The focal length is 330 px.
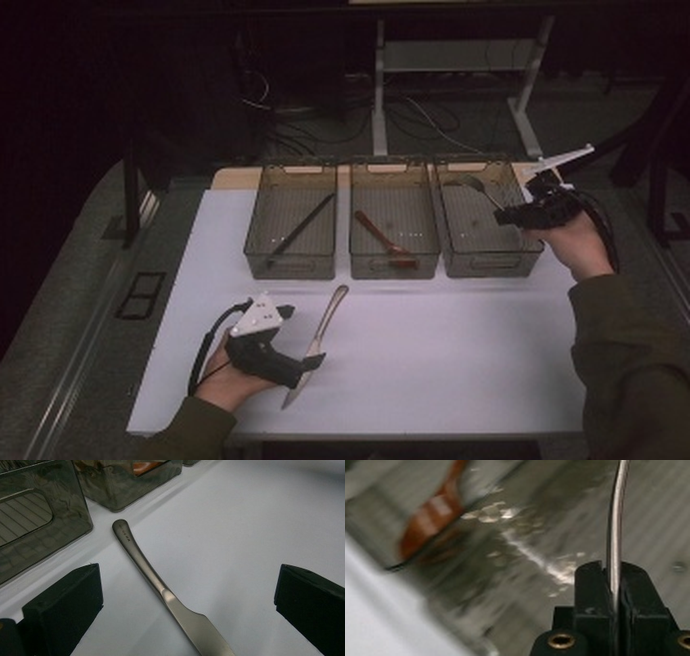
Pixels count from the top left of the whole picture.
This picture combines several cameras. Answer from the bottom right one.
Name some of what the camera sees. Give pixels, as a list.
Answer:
- thin metal handle (619, 495)

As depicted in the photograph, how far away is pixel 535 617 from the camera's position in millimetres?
222

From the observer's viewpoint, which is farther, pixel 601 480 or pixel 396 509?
pixel 396 509

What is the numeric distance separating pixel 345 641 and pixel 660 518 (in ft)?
0.780

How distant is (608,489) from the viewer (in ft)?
0.835

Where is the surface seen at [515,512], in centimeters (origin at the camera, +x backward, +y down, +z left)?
(-26.3, -3.6, 0.0)

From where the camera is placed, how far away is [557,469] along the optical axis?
275mm

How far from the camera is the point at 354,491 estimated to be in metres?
0.308

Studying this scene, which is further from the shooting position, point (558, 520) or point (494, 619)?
point (558, 520)

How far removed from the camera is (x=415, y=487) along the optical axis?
0.296 m

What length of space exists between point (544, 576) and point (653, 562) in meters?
0.077

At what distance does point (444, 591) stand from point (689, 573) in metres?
0.172

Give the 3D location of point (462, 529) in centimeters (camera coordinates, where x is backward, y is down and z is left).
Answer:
(-26.7, -2.2, 4.1)

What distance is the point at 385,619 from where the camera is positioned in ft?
0.804

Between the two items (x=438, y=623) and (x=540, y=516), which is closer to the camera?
(x=438, y=623)

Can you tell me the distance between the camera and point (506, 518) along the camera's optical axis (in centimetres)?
26.2

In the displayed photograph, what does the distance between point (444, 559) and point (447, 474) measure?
0.241 feet

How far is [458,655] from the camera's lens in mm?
222
